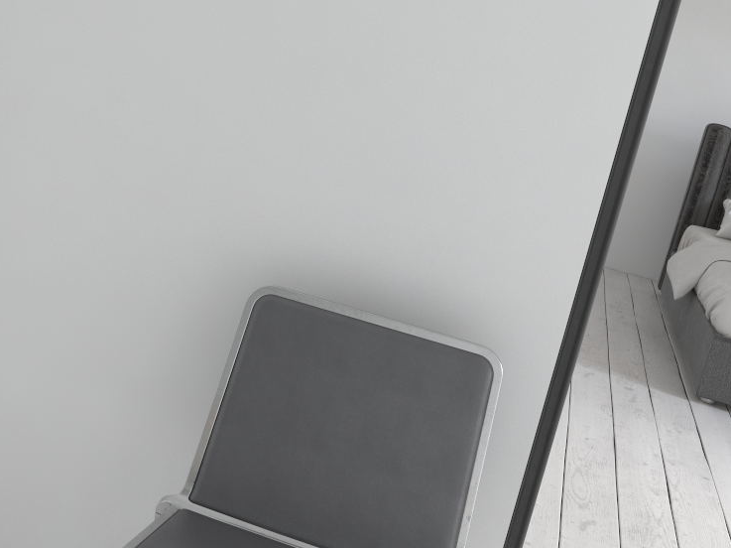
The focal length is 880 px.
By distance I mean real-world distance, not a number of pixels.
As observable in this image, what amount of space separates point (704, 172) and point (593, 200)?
14.9 feet

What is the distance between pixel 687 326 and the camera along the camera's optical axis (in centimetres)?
443

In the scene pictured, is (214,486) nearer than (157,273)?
Yes

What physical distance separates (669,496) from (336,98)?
206 centimetres

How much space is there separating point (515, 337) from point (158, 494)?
0.74 metres

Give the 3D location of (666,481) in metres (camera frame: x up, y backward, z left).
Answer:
(-0.70, -2.96, -1.01)

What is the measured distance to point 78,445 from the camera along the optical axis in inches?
66.4

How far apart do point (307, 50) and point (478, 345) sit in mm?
549

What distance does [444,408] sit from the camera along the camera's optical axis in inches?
52.8

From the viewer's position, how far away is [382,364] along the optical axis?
1361mm

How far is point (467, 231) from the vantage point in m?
1.42

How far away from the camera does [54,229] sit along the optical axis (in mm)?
1605

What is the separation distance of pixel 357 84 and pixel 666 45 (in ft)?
1.60

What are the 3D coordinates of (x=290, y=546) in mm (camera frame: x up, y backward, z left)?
(-415, -1361, 114)

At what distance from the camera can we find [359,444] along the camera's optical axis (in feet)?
4.48

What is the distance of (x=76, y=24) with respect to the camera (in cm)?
151

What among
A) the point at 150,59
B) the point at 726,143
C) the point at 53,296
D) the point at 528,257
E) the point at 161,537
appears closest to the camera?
the point at 161,537

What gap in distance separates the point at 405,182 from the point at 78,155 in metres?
0.59

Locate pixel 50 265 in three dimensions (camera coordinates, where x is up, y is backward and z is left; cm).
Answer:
(2, -162, 57)

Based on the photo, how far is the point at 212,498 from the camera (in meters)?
1.41

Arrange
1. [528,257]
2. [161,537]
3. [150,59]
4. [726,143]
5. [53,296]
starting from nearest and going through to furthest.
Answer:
1. [161,537]
2. [528,257]
3. [150,59]
4. [53,296]
5. [726,143]

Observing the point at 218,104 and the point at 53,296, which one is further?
the point at 53,296

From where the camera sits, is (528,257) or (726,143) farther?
(726,143)
